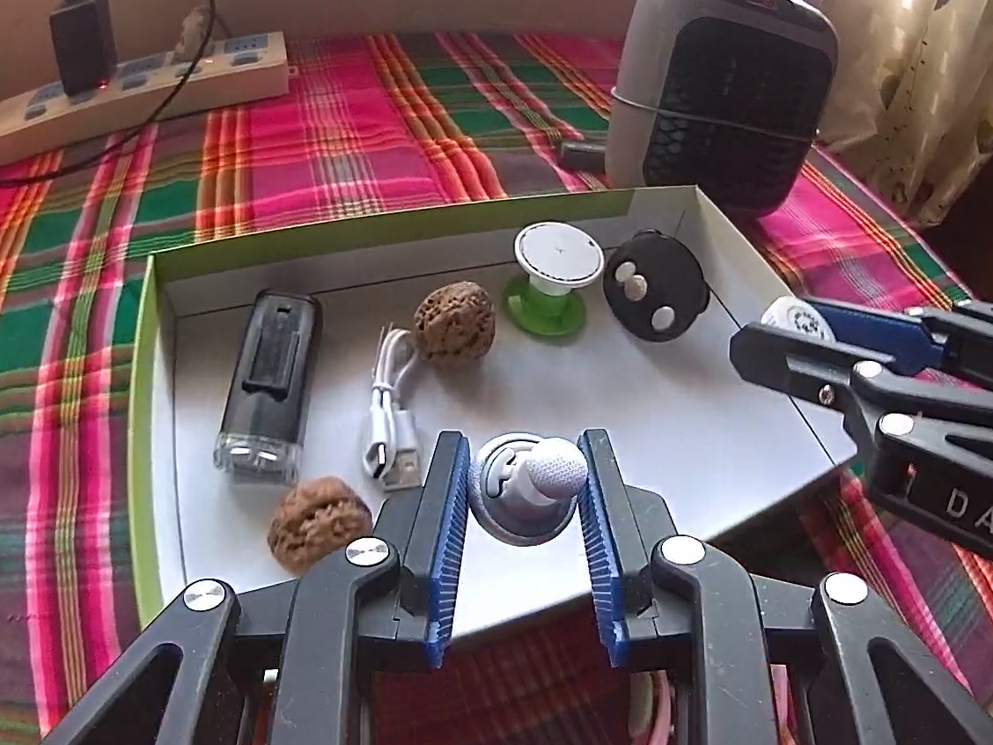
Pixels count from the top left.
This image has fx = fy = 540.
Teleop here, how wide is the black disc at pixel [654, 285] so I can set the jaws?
approximately 0.041 m
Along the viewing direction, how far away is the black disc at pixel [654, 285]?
approximately 0.210 m
